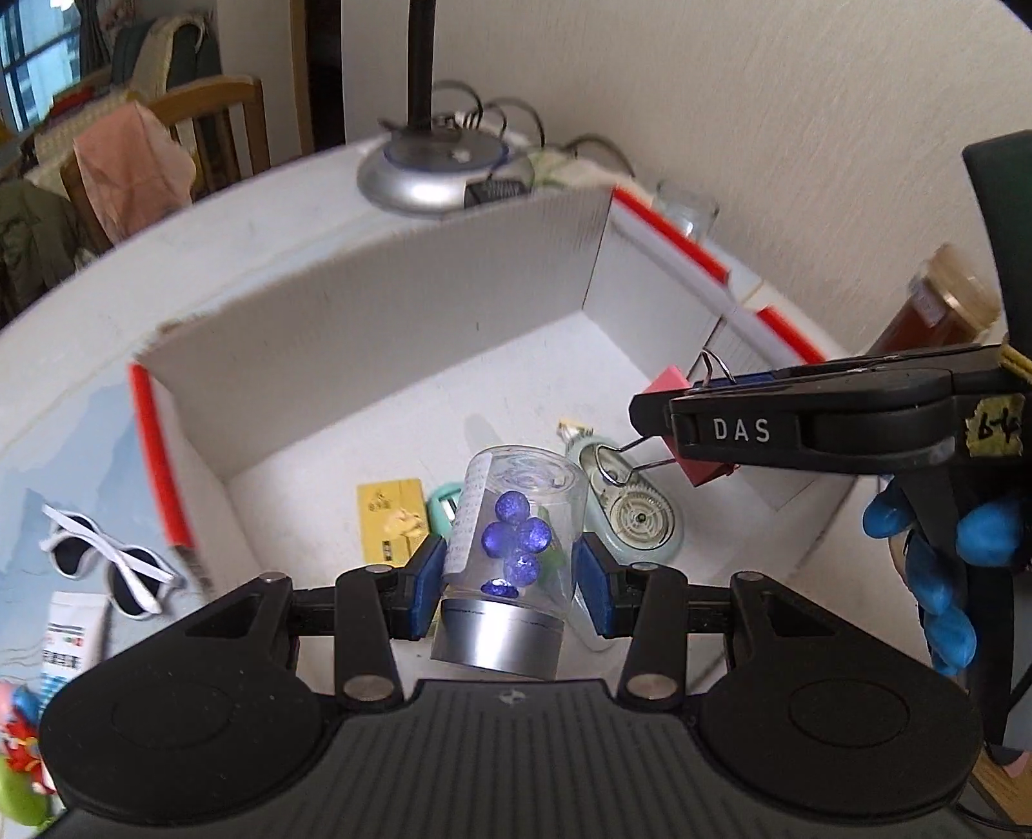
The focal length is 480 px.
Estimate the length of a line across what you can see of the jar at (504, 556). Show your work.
True size ≈ 3.6 cm
Edges: (449, 547), (571, 569)
Size in pixels = √((571 − 449)² + (569 − 547)²) = 124 px
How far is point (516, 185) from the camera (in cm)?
38.6
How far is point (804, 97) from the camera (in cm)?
32.6
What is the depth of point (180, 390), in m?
0.187
